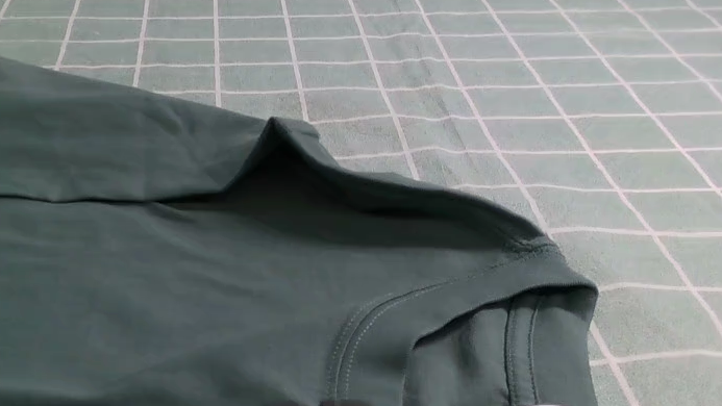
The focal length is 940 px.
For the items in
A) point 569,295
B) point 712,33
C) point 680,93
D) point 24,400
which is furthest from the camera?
point 712,33

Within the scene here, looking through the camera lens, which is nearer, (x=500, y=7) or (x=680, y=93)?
(x=680, y=93)

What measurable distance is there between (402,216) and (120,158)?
142mm

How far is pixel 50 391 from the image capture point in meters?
0.324

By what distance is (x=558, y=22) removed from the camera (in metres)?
0.663

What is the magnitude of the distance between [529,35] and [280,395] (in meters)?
0.383

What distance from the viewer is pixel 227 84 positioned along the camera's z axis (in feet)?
1.803

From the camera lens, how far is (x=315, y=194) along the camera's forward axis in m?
0.441

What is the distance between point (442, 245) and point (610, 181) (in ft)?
0.364

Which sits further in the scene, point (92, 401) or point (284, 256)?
point (284, 256)

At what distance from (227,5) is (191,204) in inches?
10.36

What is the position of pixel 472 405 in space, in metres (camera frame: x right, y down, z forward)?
(0.039, 0.071, 0.333)

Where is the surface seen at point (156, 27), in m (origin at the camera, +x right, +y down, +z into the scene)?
(-0.134, -0.116, 0.618)

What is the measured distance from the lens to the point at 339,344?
35.5 cm

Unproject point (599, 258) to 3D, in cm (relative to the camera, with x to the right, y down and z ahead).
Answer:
(10.3, 2.4, 41.8)

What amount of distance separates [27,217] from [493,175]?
0.735ft

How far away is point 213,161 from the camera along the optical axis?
0.455 meters

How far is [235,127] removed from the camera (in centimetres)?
48.1

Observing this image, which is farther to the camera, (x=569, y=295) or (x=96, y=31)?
(x=96, y=31)

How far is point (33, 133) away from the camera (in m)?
0.463

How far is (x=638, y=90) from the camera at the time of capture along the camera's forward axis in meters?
0.573

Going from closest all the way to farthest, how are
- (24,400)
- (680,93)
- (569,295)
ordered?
(24,400), (569,295), (680,93)

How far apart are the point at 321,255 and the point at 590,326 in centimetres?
11.3
